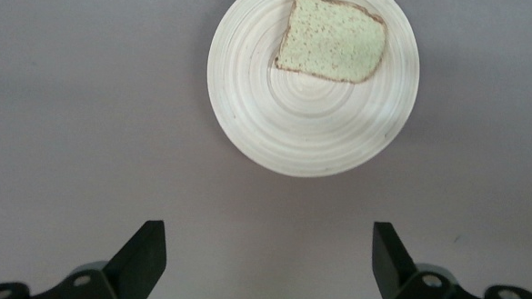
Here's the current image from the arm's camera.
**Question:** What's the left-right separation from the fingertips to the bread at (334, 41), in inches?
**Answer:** Around 2.7 in right.

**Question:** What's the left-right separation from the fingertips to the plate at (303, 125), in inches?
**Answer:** Around 1.1 in right.

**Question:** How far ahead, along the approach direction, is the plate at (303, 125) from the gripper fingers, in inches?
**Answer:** The plate at (303, 125) is 15.2 in ahead.

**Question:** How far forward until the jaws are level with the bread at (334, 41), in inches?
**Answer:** Close to 13.4 in.

